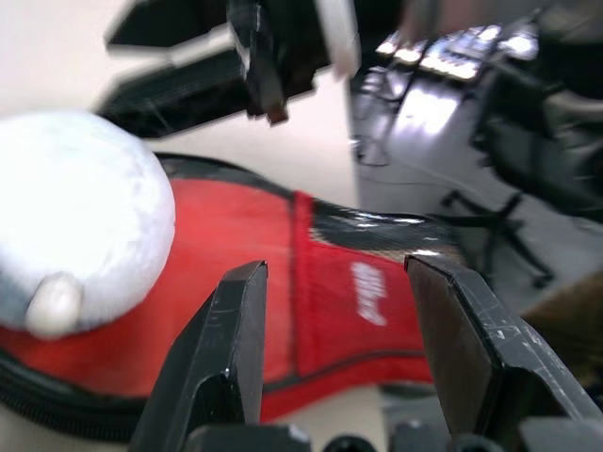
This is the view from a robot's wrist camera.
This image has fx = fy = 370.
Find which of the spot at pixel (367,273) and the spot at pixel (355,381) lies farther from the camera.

The spot at pixel (367,273)

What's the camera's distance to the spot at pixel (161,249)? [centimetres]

13.9cm

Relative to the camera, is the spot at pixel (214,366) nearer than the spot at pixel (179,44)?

Yes

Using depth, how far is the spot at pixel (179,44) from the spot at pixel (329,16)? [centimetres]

9.1cm

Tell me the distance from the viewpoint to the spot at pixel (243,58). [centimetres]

13.9cm

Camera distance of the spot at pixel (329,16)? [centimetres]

13.5cm

